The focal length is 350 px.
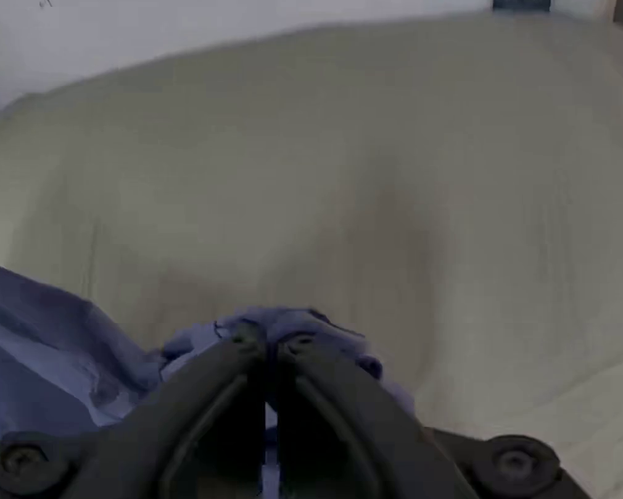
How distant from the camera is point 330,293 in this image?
0.408 meters

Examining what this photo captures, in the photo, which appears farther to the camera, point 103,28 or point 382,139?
point 103,28

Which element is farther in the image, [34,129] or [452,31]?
[34,129]

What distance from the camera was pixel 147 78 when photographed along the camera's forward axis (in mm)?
732

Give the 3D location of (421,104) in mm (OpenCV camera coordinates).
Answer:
(187, -229, 526)

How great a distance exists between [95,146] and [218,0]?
45.4cm

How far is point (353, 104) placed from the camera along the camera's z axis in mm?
552

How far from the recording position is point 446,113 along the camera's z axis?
50.8cm

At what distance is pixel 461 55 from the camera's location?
0.579m

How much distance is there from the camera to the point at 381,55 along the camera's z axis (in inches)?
24.18

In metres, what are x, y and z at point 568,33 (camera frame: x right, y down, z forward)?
(0.617, -0.442, 0.563)

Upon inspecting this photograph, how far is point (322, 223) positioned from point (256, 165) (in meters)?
0.151

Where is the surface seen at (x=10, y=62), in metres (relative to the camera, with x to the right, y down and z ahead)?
(-1.007, -0.561, 0.750)

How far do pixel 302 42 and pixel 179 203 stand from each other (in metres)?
0.474

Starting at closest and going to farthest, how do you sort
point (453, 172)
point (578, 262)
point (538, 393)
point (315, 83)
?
1. point (538, 393)
2. point (578, 262)
3. point (453, 172)
4. point (315, 83)

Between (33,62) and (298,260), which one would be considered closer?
(298,260)

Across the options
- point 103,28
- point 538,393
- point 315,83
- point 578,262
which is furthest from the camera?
point 103,28

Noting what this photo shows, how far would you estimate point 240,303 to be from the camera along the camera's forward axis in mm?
417

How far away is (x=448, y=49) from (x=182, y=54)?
66.3 cm

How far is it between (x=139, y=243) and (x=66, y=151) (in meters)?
0.383

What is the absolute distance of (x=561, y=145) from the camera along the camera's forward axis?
0.435m

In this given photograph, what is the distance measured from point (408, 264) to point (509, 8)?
2.497ft

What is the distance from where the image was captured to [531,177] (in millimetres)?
424
